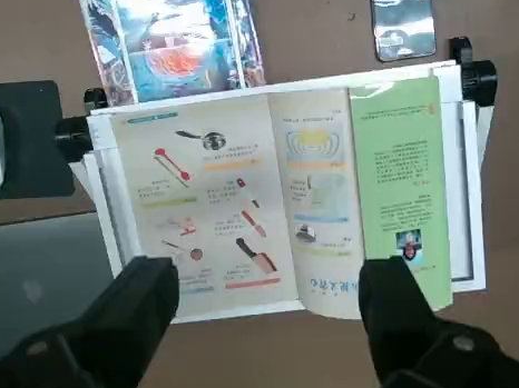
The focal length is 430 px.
the book at (267, 194) width (real) - 33 cm
the green cover at (394, 113) / the book at (267, 194) distance - 16 cm
